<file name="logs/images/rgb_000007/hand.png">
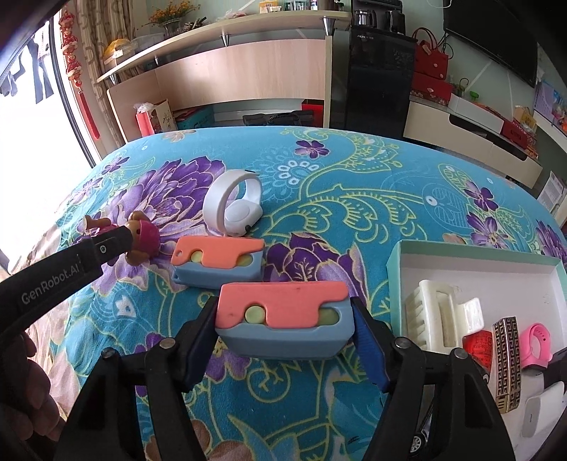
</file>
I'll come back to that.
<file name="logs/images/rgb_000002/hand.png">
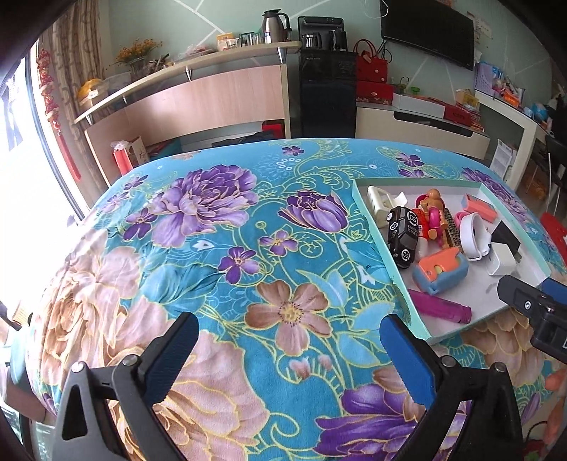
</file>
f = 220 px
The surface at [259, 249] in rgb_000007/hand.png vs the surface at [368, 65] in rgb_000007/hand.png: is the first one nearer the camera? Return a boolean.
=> True
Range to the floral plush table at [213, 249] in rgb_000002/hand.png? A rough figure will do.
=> 0.25 metres
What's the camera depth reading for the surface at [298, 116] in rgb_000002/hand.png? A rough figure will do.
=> 1.33 metres
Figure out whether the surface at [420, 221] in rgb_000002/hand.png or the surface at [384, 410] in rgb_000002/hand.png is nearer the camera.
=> The surface at [384, 410] in rgb_000002/hand.png
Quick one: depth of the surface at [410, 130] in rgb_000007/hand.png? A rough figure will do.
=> 0.94 metres
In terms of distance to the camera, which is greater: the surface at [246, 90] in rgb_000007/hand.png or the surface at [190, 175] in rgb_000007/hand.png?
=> The surface at [246, 90] in rgb_000007/hand.png
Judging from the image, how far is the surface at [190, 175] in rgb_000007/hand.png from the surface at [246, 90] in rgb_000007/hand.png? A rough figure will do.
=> 1.25 metres
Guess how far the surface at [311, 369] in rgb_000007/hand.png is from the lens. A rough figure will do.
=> 0.12 metres
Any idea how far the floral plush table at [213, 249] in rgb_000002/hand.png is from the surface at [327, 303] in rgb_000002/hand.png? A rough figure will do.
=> 0.15 metres
